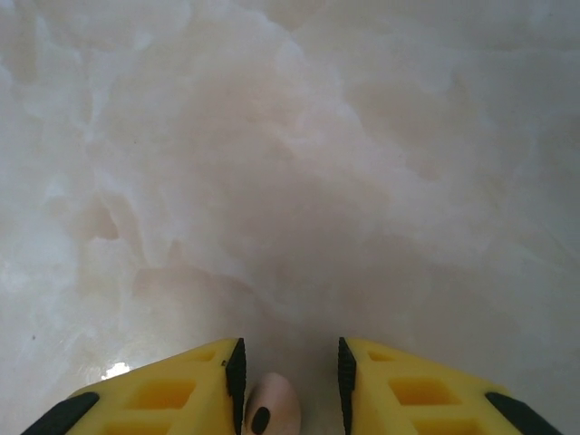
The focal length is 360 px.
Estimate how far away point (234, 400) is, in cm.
8.4
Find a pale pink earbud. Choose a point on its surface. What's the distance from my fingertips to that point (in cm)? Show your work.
Where the fingertips would meet: at (292, 356), depth: about 9.3 cm
Pale pink earbud: at (273, 407), depth: about 8.2 cm
Forward = object depth - fingertip depth = 8.2 - 9.3 = -1.1 cm
Right of the fingertips: about -0.5 cm
Down from the fingertips: about 0.8 cm
Total distance = sqrt(forward^2 + right^2 + down^2) = sqrt((-1.1)^2 + (-0.5)^2 + 0.8^2) = 1.4 cm
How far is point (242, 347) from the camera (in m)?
0.09
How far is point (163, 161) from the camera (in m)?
0.10
